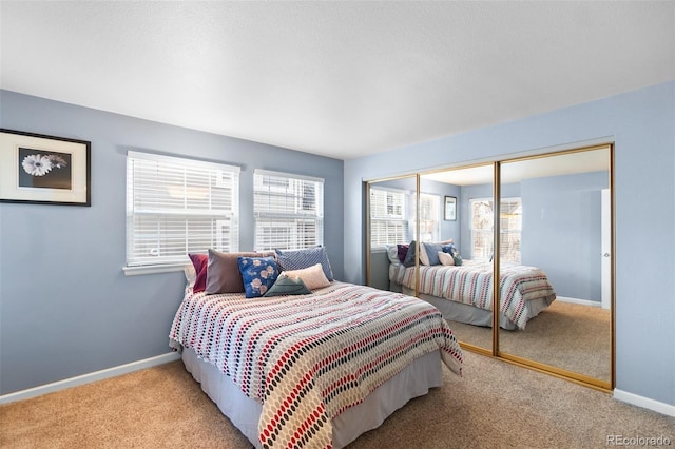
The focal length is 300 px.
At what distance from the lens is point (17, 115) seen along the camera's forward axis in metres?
2.38

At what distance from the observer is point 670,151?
7.09ft

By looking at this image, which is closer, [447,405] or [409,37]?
[409,37]

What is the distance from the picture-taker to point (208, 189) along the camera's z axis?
336 centimetres

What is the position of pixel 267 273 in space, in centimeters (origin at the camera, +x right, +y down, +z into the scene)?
(-68, 47, 293)

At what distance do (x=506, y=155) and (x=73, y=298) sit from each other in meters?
4.18

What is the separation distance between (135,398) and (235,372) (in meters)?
1.13

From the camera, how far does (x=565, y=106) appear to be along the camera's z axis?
8.68ft

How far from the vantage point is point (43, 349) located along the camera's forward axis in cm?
247

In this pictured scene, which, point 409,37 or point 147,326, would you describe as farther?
point 147,326

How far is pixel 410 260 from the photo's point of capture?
157 inches

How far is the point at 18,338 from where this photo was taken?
2375 mm

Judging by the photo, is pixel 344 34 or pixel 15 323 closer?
pixel 344 34

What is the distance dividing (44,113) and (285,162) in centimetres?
230

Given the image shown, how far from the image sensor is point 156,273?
3.00 meters

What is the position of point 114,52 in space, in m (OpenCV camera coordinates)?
(-1.34, -1.04, 1.83)

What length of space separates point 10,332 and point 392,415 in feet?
9.76

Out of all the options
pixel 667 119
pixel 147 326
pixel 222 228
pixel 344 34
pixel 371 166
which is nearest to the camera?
pixel 344 34

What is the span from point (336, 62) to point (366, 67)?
0.20m

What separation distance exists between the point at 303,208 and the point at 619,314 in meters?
3.41

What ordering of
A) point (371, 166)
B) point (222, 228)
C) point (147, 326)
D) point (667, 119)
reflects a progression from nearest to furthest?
point (667, 119) → point (147, 326) → point (222, 228) → point (371, 166)

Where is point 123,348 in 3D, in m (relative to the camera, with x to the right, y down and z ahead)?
(-1.99, 1.15, 2.83)

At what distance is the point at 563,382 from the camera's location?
2629 millimetres
